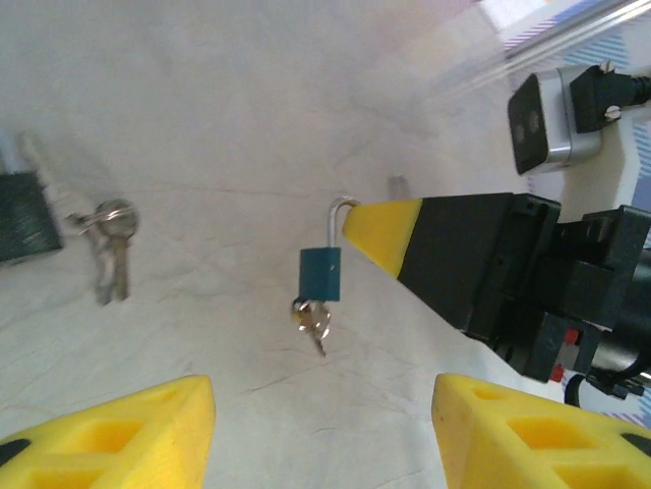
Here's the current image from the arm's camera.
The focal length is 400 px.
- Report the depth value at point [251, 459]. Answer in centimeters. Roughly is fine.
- 18 cm.
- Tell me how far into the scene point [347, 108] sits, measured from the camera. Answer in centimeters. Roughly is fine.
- 30 cm.
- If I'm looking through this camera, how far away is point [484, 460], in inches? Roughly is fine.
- 3 in.
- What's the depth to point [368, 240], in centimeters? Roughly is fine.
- 17 cm.
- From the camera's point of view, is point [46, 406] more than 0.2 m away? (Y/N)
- N.
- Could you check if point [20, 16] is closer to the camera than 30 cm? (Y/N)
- Y.
